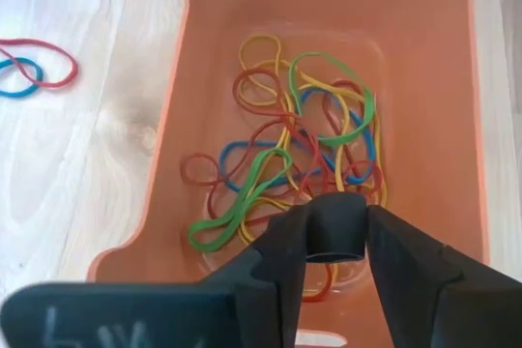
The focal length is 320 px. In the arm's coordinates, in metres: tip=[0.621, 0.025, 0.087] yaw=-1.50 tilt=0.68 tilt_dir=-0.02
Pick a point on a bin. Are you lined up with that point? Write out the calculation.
Bin: at (166, 145)
Where the gripper would land, going straight down: (332, 227)
Gap right in the image ≈ -0.074 m
Gap up in the image ≈ 0.044 m
Image right, in the arm's axes = (cos(yaw), sin(yaw)) = (cos(-1.50), sin(-1.50)) = (0.071, -0.997)
Image up, in the arm's axes = (-sin(yaw), cos(yaw)) = (0.997, 0.071)
Move = gap right × image right + gap up × image up = -0.074 × (0.071, -0.997) + 0.044 × (0.997, 0.071) = (0.039, 0.077) m
Goal = tip + move = (0.621, 0.025) + (0.039, 0.077) = (0.660, 0.102) m
Length of the move = √(0.039² + 0.077²) = 0.086 m
Lined up (within 0.02 m)? 0.086 ≥ 0.02, so no
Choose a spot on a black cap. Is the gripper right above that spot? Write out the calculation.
Black cap: at (336, 217)
Where the gripper would land, going straight down: (332, 227)
Gap right in the image ≈ 0.000 m
Gap up in the image ≈ 0.001 m
Image right, in the arm's axes = (cos(yaw), sin(yaw)) = (cos(-1.50), sin(-1.50)) = (0.071, -0.997)
Image up, in the arm's axes = (-sin(yaw), cos(yaw)) = (0.997, 0.071)
Move = gap right × image right + gap up × image up = 0.000 × (0.071, -0.997) + 0.001 × (0.997, 0.071) = (0.001, 0.000) m
Goal = tip + move = (0.621, 0.025) + (0.001, 0.000) = (0.622, 0.025) m
Length of the move = √(0.001² + 0.000²) = 0.001 m
Lined up (within 0.02 m)? 0.001 < 0.02, so yes
